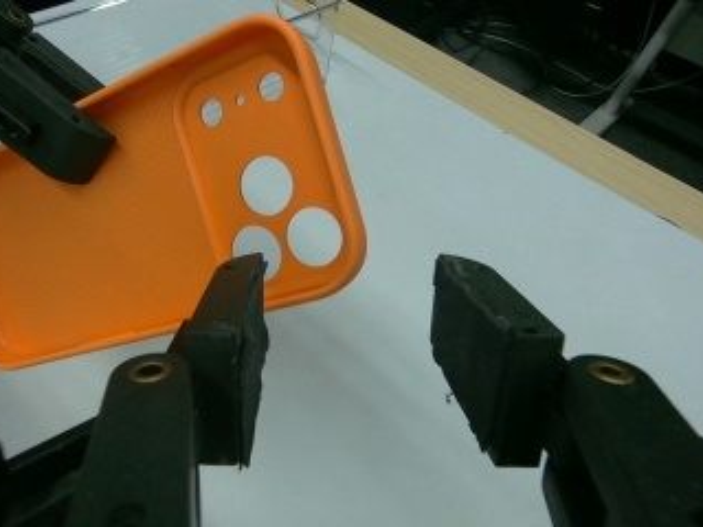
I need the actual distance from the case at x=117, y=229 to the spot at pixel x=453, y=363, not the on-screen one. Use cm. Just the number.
11.6
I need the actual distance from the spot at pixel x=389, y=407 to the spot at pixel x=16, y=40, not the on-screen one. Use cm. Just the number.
22.8
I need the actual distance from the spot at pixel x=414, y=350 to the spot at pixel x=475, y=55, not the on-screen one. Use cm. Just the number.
170.5
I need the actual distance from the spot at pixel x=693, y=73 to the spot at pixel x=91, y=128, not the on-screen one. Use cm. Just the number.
195.3
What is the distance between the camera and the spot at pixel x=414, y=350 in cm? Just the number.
28.2
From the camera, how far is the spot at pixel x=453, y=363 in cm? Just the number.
9.2
